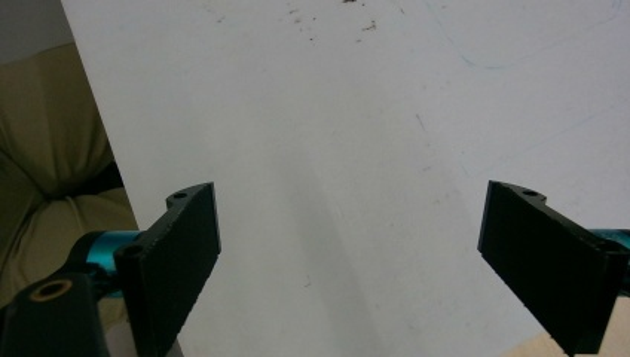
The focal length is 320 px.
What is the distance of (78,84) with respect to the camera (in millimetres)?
415

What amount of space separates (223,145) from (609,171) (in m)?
0.318

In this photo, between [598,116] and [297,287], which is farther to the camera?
[598,116]

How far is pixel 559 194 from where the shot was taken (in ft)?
0.853

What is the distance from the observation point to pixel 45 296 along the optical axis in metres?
0.057

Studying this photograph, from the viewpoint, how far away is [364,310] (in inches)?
9.37

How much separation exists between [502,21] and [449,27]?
0.050 m

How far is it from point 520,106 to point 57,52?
544mm

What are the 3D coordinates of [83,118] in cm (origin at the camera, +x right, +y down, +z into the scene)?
(-30.2, -7.8, 41.9)

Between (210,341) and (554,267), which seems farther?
(210,341)

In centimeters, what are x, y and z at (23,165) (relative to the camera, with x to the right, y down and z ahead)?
(-35.7, -1.5, 39.3)

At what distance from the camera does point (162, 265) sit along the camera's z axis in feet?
0.223

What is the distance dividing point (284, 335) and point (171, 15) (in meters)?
0.283

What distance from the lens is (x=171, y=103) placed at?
0.876ft

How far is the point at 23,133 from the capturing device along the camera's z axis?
1.282ft

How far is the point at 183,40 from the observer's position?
0.917ft

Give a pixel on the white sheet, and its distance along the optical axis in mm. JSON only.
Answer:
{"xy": [335, 112], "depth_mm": 269}

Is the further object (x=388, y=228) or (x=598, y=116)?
(x=598, y=116)
